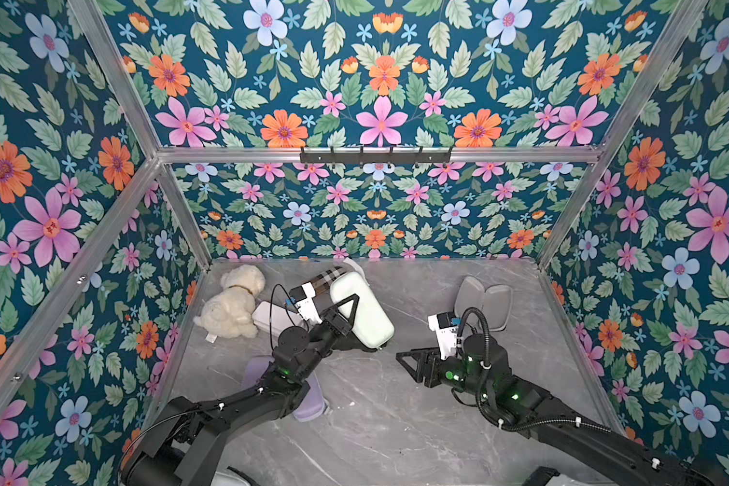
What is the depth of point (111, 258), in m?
0.82
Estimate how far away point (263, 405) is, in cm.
57.5
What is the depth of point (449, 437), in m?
0.86
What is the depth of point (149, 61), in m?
0.79
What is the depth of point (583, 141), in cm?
94.0
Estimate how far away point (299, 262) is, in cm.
124.7
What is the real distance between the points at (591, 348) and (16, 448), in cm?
133.7
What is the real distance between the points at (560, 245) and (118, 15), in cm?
131.8
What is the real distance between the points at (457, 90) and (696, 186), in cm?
53.4
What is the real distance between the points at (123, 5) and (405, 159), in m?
0.68
